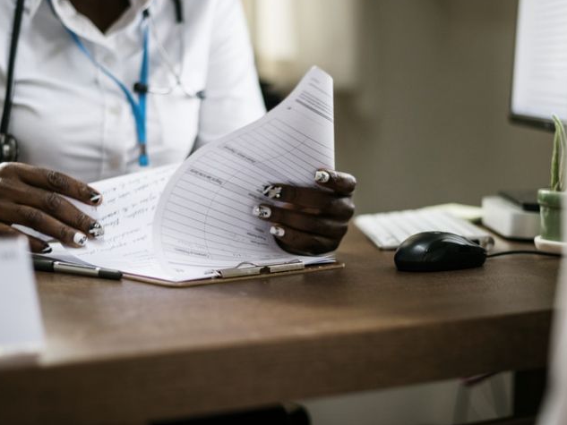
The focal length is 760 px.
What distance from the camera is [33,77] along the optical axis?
3.78ft

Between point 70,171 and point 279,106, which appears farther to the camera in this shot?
point 70,171

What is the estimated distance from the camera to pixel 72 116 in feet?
3.83

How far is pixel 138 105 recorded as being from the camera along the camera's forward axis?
3.96ft

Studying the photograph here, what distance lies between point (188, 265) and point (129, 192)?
0.13 metres

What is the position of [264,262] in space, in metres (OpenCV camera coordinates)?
(-0.02, 0.05, 0.84)

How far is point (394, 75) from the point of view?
80.5 inches

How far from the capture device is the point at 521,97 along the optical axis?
3.91 feet

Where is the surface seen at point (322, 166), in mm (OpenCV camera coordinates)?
(44, -51, 844)

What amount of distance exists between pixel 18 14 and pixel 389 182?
1209 mm

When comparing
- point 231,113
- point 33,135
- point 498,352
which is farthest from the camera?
point 231,113

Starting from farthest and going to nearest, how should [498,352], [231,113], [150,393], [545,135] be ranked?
[545,135], [231,113], [498,352], [150,393]

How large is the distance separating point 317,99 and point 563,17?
445 millimetres

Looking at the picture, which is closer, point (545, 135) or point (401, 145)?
point (545, 135)

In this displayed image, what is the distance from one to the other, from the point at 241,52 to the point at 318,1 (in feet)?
1.97

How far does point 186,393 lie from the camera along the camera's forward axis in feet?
1.82

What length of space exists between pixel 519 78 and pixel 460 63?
794 mm

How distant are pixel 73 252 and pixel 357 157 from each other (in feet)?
4.36

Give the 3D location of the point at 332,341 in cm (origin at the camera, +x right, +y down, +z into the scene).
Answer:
(4, 10, 59)

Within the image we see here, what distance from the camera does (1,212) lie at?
0.83 m

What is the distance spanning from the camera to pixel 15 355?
53 centimetres

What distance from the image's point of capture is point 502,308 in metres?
0.67

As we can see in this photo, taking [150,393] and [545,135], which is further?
[545,135]
